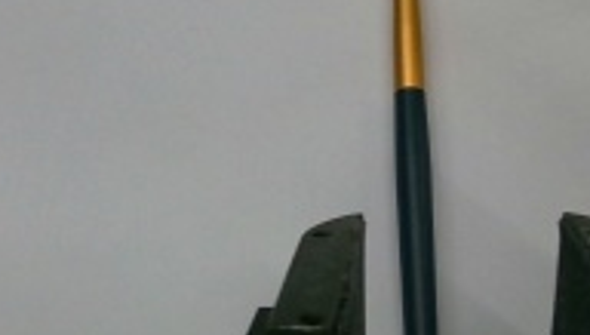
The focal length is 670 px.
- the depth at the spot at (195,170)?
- roughly 16.0 centimeters
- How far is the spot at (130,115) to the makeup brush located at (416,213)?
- roughly 7.4 centimeters
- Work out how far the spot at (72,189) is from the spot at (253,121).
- roughly 4.4 centimeters
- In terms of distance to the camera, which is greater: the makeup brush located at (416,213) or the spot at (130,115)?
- the spot at (130,115)
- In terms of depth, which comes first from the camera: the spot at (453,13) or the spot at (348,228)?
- the spot at (348,228)
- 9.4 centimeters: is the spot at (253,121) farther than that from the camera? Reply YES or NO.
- YES
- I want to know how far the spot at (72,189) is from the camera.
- roughly 16.3 centimeters
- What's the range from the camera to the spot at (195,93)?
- roughly 16.9 centimeters
